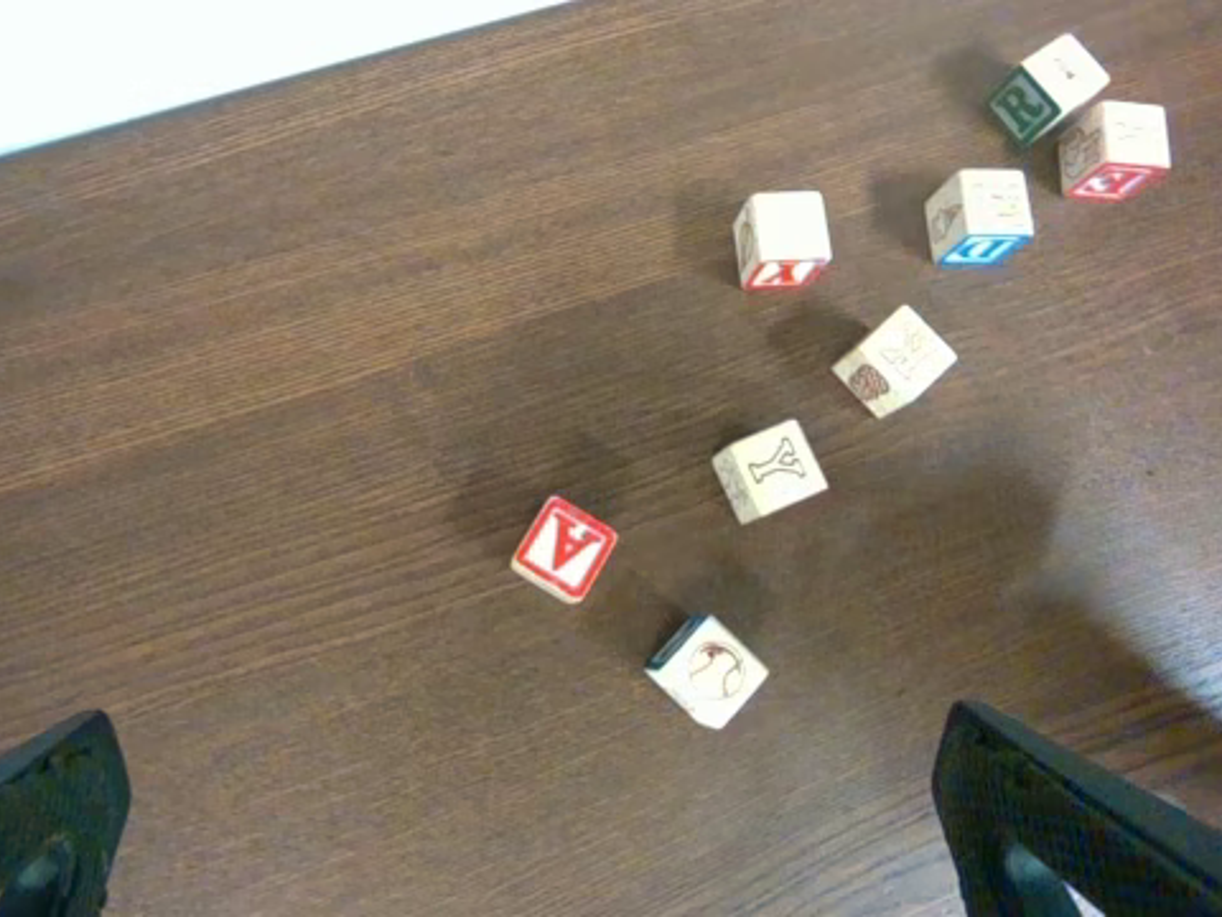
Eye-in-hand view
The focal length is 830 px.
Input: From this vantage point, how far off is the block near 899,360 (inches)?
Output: About 13.2 in from the camera.
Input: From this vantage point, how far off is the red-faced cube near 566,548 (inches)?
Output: About 12.2 in from the camera.
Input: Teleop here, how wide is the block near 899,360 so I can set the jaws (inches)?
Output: My estimate is 1.6 in.
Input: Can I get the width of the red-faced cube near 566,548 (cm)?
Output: It's about 3.0 cm across.
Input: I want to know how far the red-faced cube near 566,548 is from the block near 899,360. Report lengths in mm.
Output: Approximately 157 mm.
